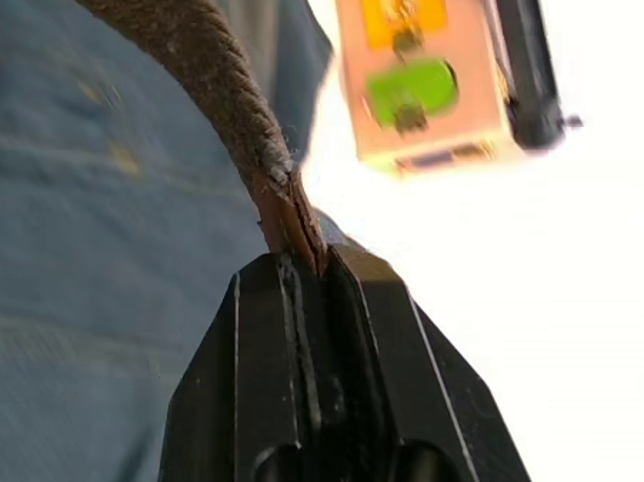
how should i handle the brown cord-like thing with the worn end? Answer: gently, its end looks frayed
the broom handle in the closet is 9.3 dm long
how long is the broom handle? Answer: 9.3 dm
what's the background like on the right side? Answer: a bright, plain white surface
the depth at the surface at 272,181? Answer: Close to 86 millimeters.
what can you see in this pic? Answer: a worn brown cord-like strip in a black gripper, some blue denim, and a blurry pinkish box-like thing with green and yellow parts.
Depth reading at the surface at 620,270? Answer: I'd say 572 millimeters.
